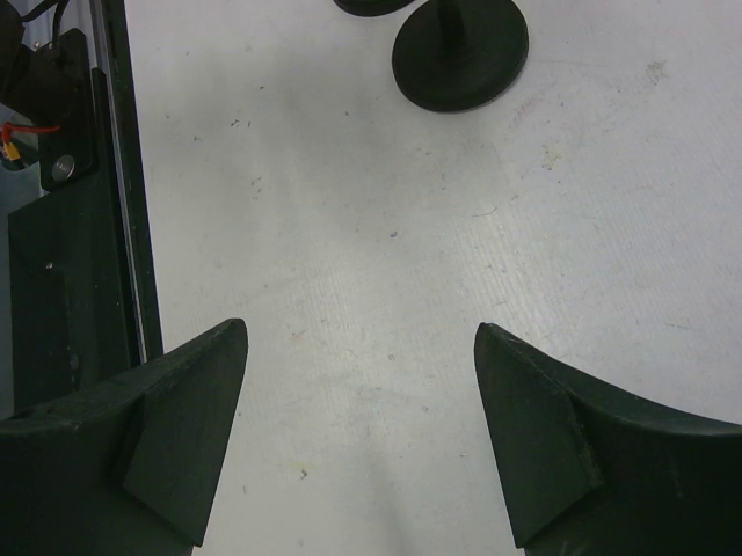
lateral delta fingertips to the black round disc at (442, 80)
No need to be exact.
That's 62 mm right.
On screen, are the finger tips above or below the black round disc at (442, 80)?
In the image, the finger tips are below the black round disc at (442, 80).
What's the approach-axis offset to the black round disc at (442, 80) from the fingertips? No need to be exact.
271 mm in the pointing direction.
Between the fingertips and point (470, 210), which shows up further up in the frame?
Point (470, 210) is further up in the frame.
